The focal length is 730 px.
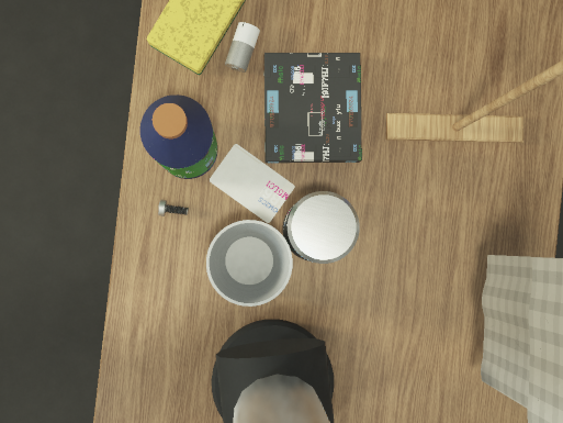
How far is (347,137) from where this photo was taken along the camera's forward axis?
2.722 ft

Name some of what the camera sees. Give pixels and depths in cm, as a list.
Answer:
- battery (241, 47): 82.4 cm
- card (251, 182): 84.3 cm
- box (313, 108): 82.9 cm
- can (322, 227): 73.5 cm

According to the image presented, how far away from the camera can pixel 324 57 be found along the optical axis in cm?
83.3

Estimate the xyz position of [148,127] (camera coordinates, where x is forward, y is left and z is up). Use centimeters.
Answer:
(68.4, 12.5, 7.8)

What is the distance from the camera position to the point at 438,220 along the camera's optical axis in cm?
85.2

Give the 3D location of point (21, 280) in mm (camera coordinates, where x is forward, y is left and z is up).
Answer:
(1654, 596, -159)

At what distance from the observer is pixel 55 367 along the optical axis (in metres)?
1.648

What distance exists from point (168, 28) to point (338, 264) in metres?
0.331

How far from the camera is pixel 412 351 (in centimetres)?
84.3

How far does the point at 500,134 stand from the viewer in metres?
0.848

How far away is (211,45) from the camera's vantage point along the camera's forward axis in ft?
2.702

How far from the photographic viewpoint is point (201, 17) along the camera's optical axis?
0.825m
